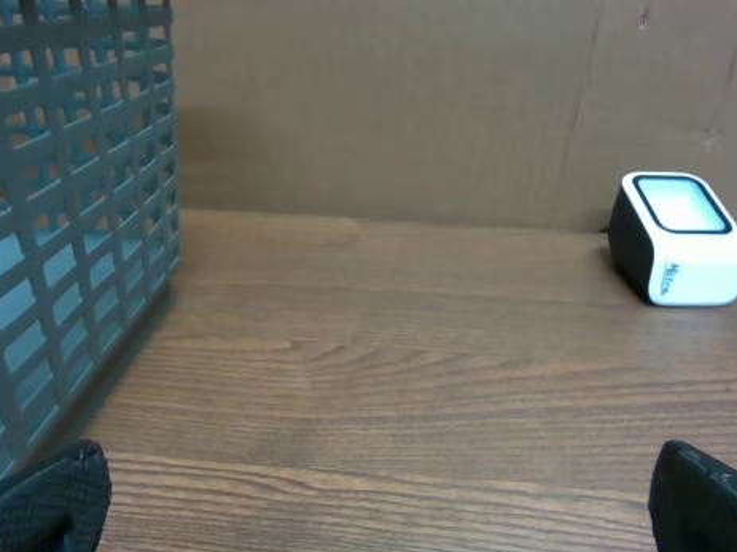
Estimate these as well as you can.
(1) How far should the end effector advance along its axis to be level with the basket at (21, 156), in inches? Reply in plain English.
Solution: Measured along the approach axis, the fingertips are short of the basket at (21, 156) by 5.7 inches.
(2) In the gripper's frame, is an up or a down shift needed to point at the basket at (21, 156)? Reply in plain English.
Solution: To aim directly at the basket at (21, 156), the end effector must shift, in its own frame, up.
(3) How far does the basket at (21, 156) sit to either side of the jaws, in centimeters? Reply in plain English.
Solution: The side offset from the fingertips to the basket at (21, 156) works out to 14.6 centimeters to the left.
